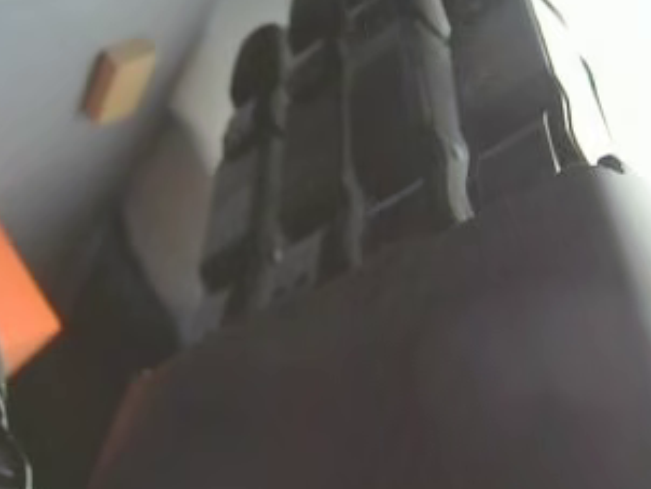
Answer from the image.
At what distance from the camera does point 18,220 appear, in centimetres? 45.8
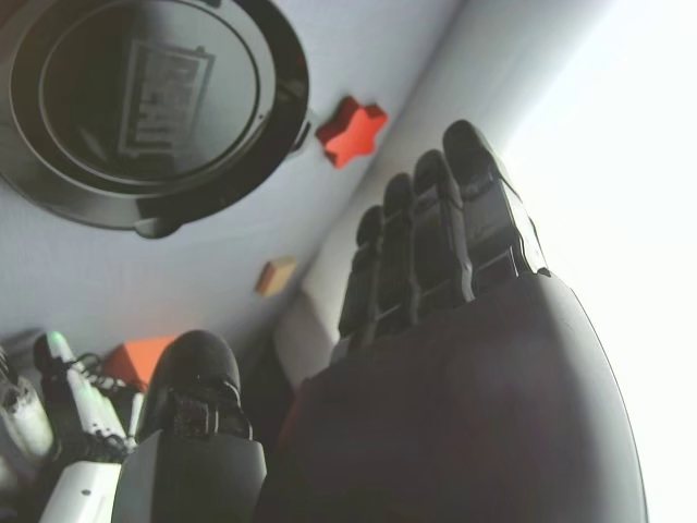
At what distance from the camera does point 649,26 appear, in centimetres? 20.6
